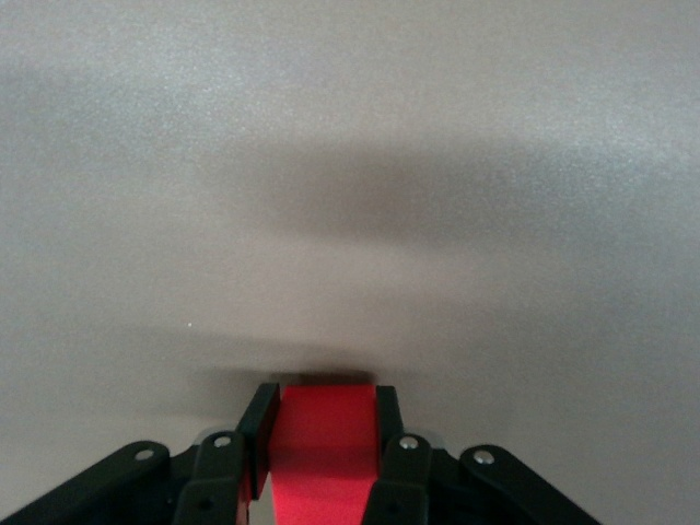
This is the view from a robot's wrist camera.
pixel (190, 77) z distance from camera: 5 inches
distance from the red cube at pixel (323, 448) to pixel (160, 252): 3 inches
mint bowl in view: no
